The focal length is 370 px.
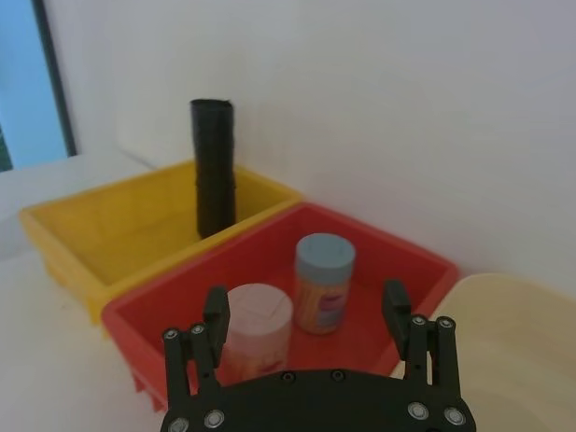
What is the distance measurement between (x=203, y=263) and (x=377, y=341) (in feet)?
0.553

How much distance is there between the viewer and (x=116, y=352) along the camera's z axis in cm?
30.5

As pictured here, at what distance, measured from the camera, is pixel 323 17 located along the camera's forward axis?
341 mm

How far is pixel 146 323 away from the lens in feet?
0.911

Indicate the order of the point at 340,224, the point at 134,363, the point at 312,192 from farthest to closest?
the point at 312,192, the point at 340,224, the point at 134,363

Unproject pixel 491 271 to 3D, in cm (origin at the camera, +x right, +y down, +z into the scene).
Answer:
(18.1, 4.9, 32.1)

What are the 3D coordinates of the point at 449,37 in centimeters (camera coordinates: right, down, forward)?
(12.4, -13.8, 27.8)

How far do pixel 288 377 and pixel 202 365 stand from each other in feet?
0.129

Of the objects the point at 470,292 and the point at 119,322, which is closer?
the point at 119,322

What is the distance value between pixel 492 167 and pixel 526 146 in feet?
0.094

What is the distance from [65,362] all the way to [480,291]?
1.136 ft

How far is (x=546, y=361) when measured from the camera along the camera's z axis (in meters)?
0.303

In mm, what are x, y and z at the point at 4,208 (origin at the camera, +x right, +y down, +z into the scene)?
(-373, -10, 482)

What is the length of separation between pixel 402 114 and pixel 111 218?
1.096ft

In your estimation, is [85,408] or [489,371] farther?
[489,371]

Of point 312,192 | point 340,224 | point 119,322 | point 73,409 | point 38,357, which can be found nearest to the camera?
point 119,322

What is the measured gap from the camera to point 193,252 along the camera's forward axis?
1.032 feet

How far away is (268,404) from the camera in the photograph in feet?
0.343

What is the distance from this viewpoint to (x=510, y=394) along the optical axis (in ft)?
0.950

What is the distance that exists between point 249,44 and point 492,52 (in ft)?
0.824

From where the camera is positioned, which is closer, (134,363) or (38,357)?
(134,363)

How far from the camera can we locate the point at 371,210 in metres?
0.380

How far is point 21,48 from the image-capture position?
977 millimetres
